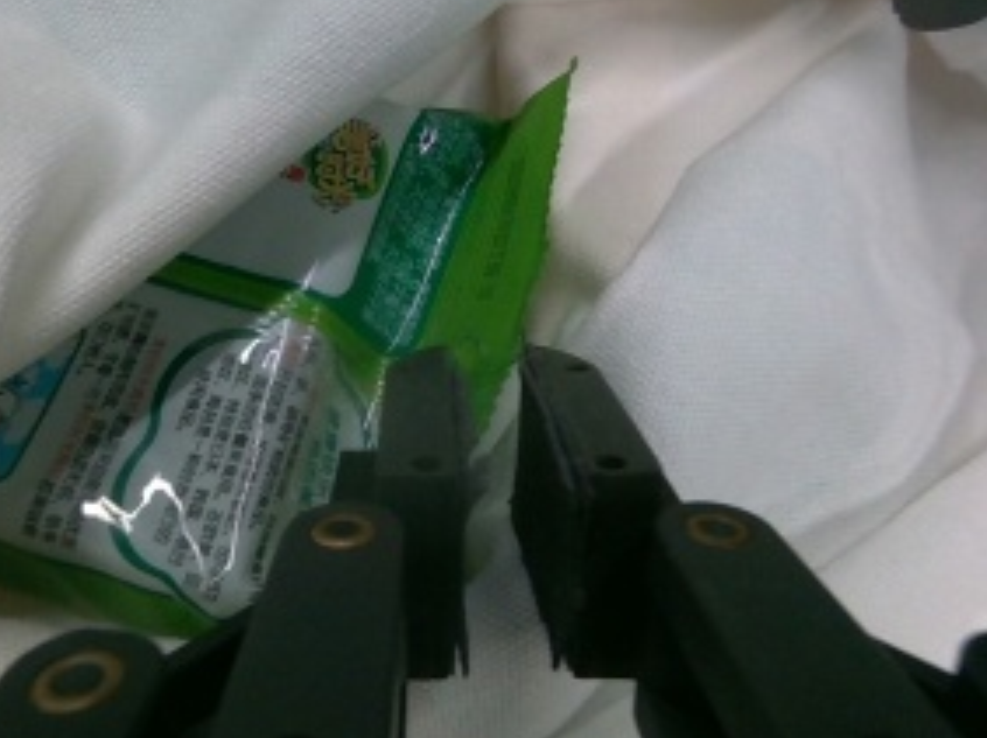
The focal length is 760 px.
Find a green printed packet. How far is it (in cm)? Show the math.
Location: (169, 435)
Edges: (5, 583), (552, 170)
Size in pixels = sqrt((552 - 5)^2 + (583 - 170)^2) = 685 px
True size: about 9.8 cm
Distance = focal length * true size / size in pixels = 760 * 9.8 / 685 = 10.9 cm
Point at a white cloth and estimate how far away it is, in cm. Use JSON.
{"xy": [848, 285], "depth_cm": 12.1}
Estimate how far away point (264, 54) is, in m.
0.10
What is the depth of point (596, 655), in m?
0.08
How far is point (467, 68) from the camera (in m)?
0.16
